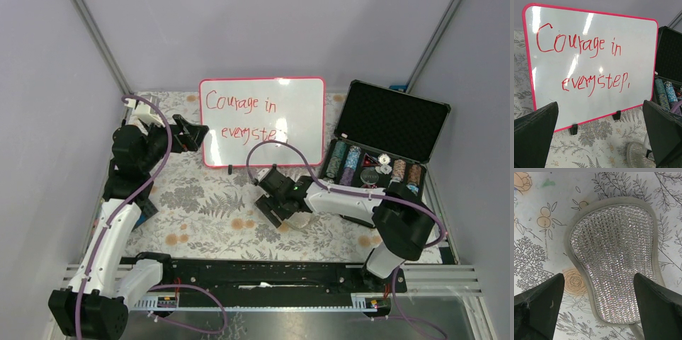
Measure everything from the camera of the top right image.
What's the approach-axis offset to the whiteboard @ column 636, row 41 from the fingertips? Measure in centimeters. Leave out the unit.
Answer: 32.9
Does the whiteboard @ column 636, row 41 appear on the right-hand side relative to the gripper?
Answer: Yep.
